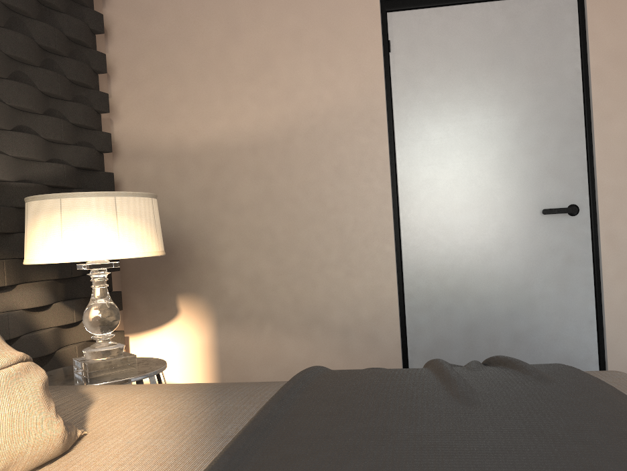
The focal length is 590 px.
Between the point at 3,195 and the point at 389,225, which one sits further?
the point at 389,225

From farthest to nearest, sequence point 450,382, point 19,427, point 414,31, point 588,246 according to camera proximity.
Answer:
point 414,31 > point 588,246 > point 450,382 > point 19,427

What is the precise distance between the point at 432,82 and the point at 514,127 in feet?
1.54

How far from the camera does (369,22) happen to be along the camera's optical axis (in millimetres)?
2961

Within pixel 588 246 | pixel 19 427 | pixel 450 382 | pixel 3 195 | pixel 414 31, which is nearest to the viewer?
pixel 19 427

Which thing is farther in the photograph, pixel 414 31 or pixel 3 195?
pixel 414 31

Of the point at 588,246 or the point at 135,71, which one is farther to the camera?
the point at 135,71

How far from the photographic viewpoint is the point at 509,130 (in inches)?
113

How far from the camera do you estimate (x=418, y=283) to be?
9.76ft

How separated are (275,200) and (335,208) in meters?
0.32

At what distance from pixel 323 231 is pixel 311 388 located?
198cm

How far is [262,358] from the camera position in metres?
3.11

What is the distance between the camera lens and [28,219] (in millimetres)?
2086

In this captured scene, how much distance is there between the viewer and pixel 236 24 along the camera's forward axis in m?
3.12

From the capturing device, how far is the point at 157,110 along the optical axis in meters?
3.22

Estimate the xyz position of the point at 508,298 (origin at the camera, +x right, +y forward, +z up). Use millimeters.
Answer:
(977, 2875, -318)

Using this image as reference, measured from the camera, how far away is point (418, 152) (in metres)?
2.97

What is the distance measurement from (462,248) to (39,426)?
7.87 feet

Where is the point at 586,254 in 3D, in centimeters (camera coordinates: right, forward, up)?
(134, 279, -9)

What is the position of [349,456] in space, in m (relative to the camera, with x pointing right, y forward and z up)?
(0.04, 0.73, -0.28)

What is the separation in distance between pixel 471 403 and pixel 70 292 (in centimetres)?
227

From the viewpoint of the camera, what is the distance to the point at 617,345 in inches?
107

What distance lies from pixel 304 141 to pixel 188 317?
1.11m
